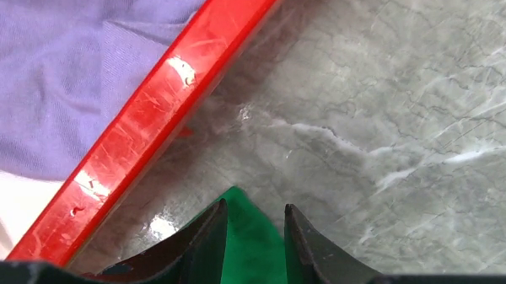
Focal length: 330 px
[request] left or right to line up w/ the cloth at (85,30)?
[reply] left
[request] The cloth at (85,30): how far in front of the fingers, along the direction the hand points? Measure in meters.
[reply] 0.053
